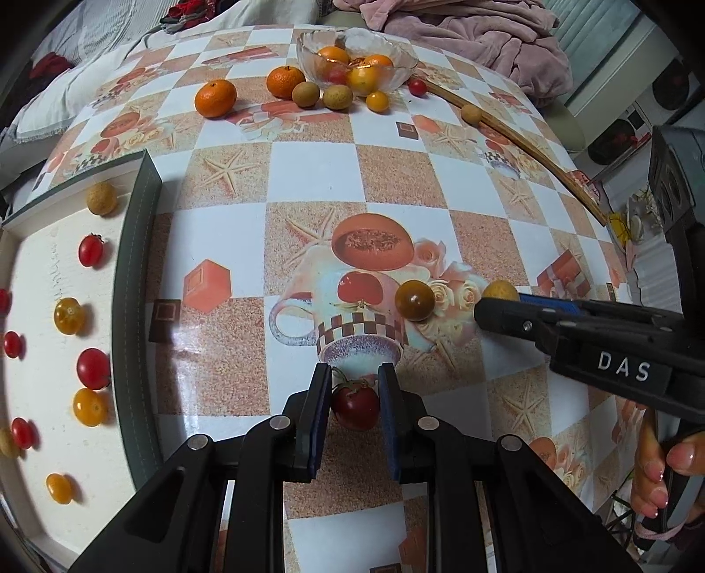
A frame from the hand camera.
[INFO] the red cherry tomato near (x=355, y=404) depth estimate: 11.0 cm
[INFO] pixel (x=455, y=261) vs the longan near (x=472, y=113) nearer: pixel (x=455, y=261)
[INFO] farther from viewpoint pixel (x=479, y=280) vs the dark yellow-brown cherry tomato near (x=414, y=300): pixel (x=479, y=280)
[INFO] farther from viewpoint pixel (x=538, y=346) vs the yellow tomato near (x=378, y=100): the yellow tomato near (x=378, y=100)
